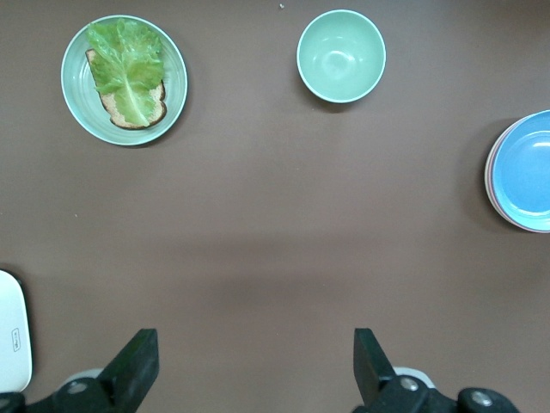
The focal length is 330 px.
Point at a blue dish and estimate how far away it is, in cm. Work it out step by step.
Position in the image: (526, 167)
Opposite edges: (520, 122), (520, 226)
Apparent size = 226 − 122 = 104 px
True size ≈ 17.0 cm
Depth = focal length × true size / apparent size = 330 × 17.0 / 104 = 53.9 cm
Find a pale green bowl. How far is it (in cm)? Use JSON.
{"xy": [340, 56], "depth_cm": 53.6}
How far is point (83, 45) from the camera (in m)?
0.527
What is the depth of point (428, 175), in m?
0.572
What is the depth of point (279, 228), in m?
0.578
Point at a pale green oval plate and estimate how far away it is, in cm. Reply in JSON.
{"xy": [177, 82], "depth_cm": 54.1}
